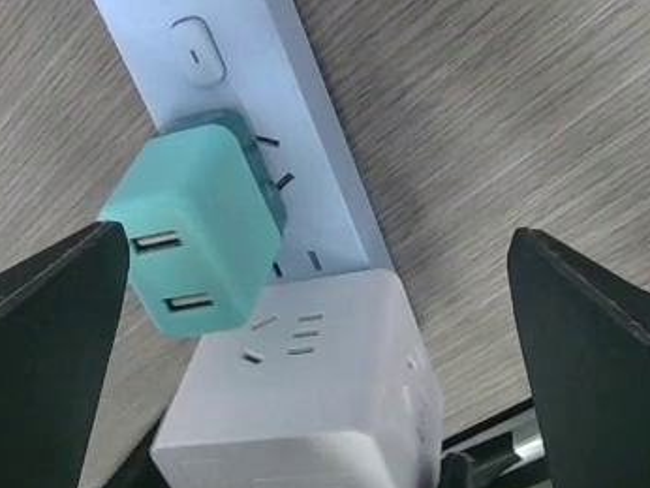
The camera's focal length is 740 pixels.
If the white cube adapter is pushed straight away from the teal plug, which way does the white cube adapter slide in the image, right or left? right
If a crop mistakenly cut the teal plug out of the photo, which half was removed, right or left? left
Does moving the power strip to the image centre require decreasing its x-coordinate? no
